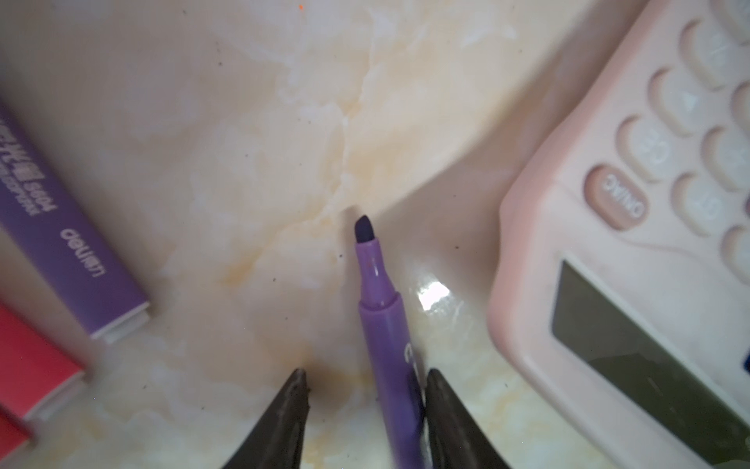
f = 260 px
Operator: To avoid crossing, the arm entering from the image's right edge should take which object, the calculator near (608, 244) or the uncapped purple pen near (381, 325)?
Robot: The calculator
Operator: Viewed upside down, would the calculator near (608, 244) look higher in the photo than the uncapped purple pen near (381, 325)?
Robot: No
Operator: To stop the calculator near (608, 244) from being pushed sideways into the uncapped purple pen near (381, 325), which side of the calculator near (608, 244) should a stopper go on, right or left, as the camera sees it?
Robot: Left
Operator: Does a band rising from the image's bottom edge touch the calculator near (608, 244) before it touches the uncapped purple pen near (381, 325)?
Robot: No
